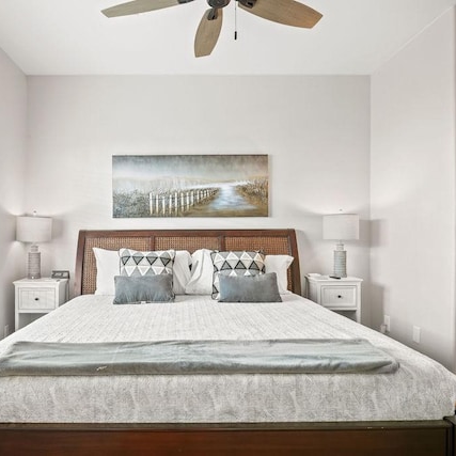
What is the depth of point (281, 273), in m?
3.500
